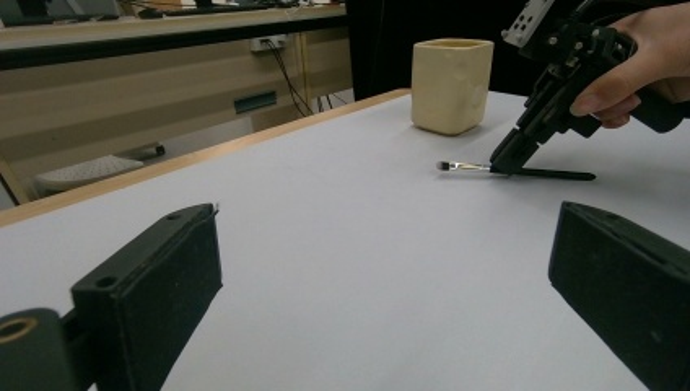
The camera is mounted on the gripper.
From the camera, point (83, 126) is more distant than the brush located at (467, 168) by 83 centimetres.
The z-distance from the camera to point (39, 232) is 32 centimetres.
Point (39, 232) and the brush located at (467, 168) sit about 41 centimetres from each other.
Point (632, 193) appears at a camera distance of 32 centimetres.
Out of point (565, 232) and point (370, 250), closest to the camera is point (565, 232).
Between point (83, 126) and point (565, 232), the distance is 148 centimetres.
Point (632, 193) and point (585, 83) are 12 centimetres apart.
